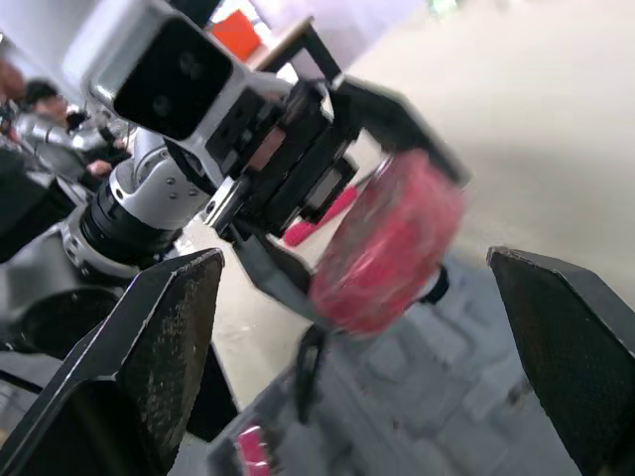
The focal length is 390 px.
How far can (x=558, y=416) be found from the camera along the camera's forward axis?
0.07 m

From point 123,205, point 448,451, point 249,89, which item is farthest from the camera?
point 123,205

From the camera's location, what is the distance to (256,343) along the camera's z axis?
14.84 inches

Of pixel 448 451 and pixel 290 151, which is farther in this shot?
pixel 448 451

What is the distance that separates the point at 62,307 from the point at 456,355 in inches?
10.75

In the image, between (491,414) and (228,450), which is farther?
(228,450)

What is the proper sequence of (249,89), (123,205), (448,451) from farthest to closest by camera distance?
(123,205)
(448,451)
(249,89)

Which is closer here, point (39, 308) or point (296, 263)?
point (296, 263)

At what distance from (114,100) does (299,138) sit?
7.2 centimetres

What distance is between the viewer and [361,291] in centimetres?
12.3

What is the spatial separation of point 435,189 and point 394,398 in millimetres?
169

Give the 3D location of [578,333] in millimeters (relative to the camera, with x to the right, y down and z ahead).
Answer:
(45, 16, 66)

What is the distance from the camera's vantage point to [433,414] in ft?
0.74

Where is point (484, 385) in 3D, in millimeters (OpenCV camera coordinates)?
(95, 84, 219)

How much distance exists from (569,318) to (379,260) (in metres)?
0.06

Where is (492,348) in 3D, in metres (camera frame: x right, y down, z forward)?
(0.104, 0.066, 0.228)

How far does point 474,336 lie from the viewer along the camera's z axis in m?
0.24

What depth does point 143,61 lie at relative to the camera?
0.408 feet

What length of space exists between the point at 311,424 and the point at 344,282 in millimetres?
184

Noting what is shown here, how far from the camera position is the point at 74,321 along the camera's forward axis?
0.29 metres

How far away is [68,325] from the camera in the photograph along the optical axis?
28.7cm

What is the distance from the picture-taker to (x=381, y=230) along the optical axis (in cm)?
11.8

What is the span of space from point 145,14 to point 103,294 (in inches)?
8.77
